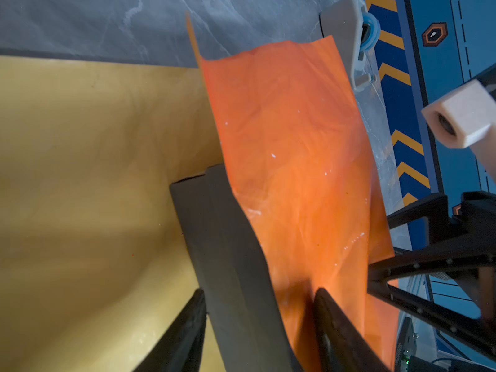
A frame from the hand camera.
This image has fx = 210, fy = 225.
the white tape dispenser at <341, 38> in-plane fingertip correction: Right by 11.2 centimetres, up by 12.4 centimetres.
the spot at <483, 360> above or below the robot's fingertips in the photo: Below.
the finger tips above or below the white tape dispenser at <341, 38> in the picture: Below.
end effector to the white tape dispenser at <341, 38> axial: 28.2 centimetres.
